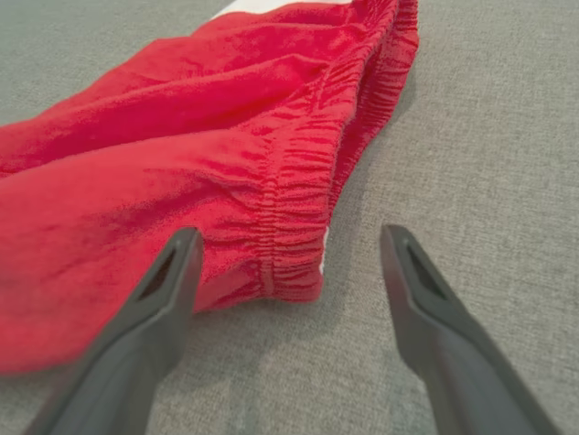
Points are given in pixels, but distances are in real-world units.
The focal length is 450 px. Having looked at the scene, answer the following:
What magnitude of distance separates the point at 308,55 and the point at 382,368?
0.414ft

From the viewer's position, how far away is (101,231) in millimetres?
131

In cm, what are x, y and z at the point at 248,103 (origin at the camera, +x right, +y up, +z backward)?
(-1.6, 4.5, -17.7)

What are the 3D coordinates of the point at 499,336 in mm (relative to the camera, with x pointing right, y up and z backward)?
(66, -37, -145)

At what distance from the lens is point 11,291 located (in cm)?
13.5

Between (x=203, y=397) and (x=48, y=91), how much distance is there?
9.35 inches

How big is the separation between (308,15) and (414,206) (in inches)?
3.78

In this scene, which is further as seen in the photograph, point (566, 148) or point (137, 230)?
point (566, 148)

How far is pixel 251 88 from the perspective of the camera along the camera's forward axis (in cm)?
17.6

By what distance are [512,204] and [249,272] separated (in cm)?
10.6

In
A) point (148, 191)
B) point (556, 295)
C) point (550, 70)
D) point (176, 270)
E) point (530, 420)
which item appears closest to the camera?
point (530, 420)

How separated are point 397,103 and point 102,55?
213mm

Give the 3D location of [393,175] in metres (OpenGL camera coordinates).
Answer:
(0.044, 0.018, -0.192)

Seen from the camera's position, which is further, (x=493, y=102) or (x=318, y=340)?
(x=493, y=102)

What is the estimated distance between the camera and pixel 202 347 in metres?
0.159

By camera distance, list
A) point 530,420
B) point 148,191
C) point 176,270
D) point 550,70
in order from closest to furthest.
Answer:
point 530,420, point 176,270, point 148,191, point 550,70

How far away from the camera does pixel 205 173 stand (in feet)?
0.424

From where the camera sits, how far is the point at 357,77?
15.6 centimetres

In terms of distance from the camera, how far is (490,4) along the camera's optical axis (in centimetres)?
28.7

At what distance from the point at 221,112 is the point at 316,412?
113 mm

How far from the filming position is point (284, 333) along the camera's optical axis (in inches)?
6.19

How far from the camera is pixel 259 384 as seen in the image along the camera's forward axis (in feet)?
0.488

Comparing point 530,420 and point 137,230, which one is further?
point 137,230
